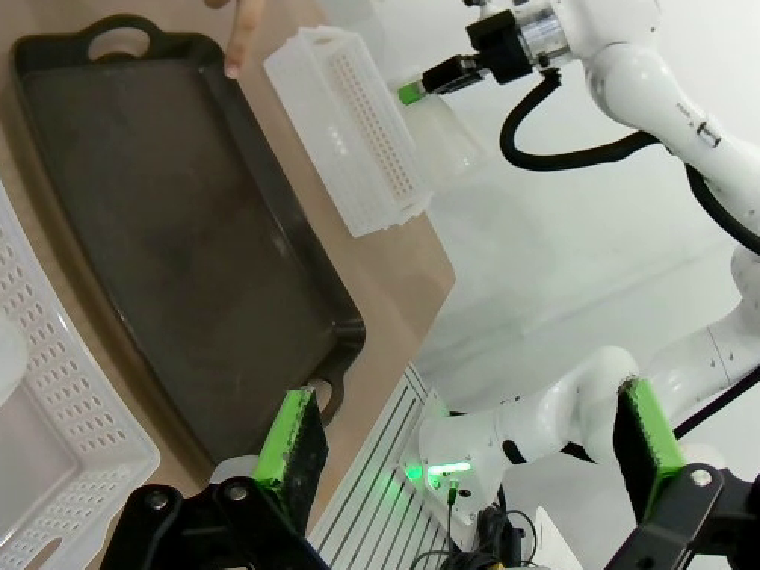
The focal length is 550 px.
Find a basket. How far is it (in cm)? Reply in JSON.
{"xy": [342, 136], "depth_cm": 67.4}
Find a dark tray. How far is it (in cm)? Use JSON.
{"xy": [218, 277], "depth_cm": 45.7}
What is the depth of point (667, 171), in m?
1.474
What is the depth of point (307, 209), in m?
0.643
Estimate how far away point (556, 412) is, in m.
0.938
